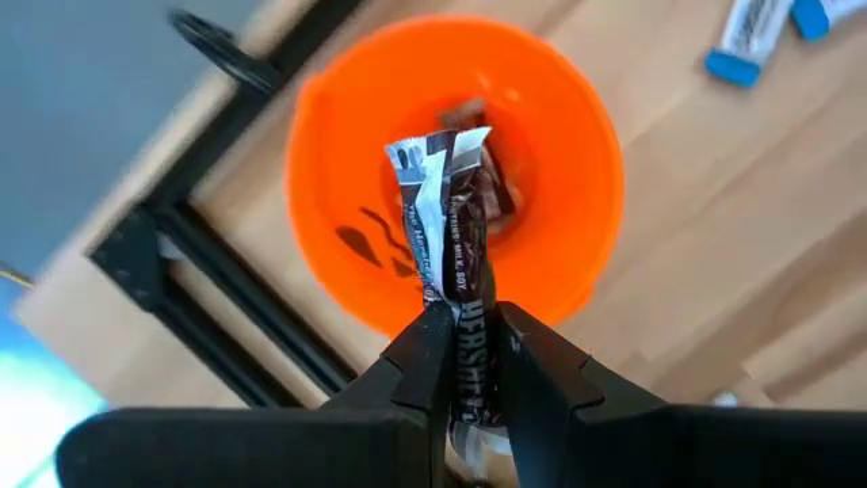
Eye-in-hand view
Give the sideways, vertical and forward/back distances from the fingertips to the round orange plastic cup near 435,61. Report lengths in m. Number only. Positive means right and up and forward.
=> [-0.011, 0.067, 0.128]
